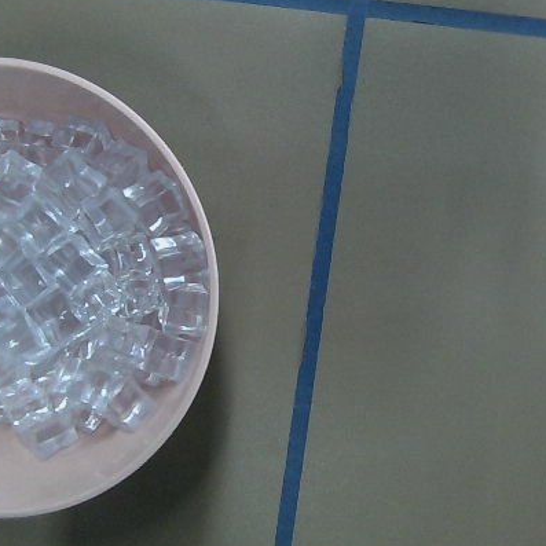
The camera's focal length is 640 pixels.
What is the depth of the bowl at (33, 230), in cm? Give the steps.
Real span ≈ 19.9 cm
Edges: (33, 62), (33, 513)
Span in pixels = 513 − 62 = 451 px
Distance from the camera = focal length × real span ÷ span in pixels = 640 × 19.9 ÷ 451 = 28.2 cm
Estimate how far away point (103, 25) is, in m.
0.366
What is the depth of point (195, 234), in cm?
31.1
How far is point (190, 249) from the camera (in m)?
0.315
